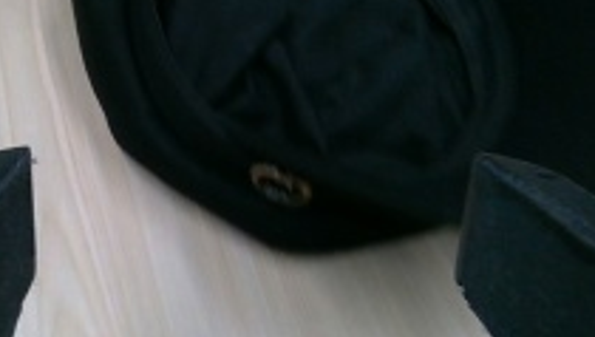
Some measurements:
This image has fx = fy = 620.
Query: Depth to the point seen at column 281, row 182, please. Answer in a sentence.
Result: The picture puts the point seen at column 281, row 182 at a depth of 24.0 centimetres.
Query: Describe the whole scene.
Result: A black fabric item that looks like a hat, with a small gold-coloured emblem on it, lies on a pale surface with a wood-like grain. Dark gripper fingers show at the left and right edges, and the picture is rather blurry.
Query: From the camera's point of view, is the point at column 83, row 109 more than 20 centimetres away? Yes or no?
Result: Yes
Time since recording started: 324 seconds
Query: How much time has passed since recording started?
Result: 324 seconds
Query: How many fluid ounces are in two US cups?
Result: There are 16 US fluid ounces in two US cups.
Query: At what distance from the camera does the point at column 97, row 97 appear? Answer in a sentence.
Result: The picture puts the point at column 97, row 97 at a depth of 25.9 centimetres.
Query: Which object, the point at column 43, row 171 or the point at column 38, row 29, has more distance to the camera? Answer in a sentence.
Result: As for the point at column 43, row 171 and the point at column 38, row 29, the farther away is the point at column 38, row 29.
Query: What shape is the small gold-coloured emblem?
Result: It is roughly oval.
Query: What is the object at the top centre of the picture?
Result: A black fabric hat or cap
